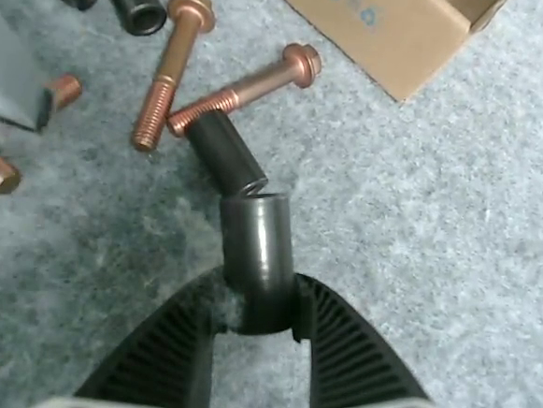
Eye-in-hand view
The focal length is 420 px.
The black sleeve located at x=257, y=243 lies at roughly 116mm from the camera.
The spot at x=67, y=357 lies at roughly 130mm from the camera.
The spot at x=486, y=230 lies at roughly 200mm from the camera.
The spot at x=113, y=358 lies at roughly 86mm from the camera.
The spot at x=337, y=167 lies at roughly 186mm from the camera.
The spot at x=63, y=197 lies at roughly 146mm from the camera.
